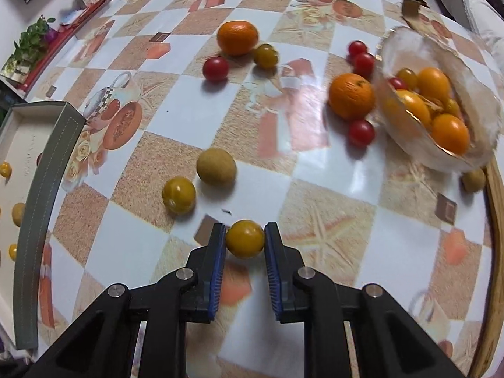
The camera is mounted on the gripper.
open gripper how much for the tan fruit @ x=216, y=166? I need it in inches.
Best guess: 1.1 inches.
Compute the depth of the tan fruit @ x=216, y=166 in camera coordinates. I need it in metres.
Close to 0.137 metres.
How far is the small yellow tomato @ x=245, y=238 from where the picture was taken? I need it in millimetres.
Approximately 111 millimetres.
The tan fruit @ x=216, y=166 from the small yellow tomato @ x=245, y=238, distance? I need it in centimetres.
Looks like 4.9 centimetres.
